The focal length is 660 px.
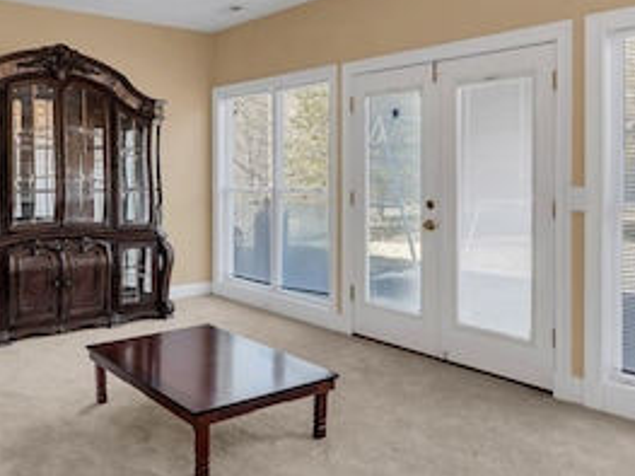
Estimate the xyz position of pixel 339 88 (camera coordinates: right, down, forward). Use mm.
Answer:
(148, -1156, 4970)

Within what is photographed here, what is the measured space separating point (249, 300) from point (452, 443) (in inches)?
123

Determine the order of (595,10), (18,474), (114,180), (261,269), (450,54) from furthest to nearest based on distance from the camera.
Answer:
(261,269) > (114,180) > (450,54) > (595,10) > (18,474)

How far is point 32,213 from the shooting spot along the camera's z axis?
469cm

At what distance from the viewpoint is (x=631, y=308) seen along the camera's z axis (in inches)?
141

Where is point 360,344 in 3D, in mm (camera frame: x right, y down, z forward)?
(288, 736, 4823)

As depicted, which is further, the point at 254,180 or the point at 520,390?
the point at 254,180

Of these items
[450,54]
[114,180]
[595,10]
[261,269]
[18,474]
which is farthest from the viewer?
[261,269]

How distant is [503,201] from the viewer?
4.06m

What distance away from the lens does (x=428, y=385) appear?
13.0 ft

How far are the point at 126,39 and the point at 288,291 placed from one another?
8.64ft

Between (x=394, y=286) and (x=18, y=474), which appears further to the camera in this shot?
(x=394, y=286)

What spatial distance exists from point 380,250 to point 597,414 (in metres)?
1.77

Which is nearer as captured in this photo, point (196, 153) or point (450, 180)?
point (450, 180)

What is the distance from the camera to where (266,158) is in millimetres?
5789

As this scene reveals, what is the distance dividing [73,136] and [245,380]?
9.12 feet

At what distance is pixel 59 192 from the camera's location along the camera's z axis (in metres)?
4.78

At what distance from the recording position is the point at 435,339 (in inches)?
177

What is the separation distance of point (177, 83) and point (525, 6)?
3.35 metres

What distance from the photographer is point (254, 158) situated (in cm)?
592

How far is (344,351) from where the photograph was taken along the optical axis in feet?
15.1

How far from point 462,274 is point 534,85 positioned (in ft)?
4.08

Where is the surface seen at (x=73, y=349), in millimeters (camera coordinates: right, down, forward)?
(-1676, 741, 4452)
